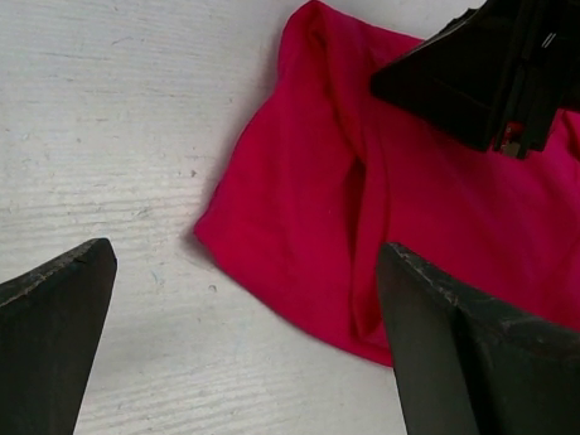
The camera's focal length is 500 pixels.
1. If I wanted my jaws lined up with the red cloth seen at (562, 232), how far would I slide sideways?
right: 200 millimetres
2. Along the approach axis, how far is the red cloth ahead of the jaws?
about 102 millimetres
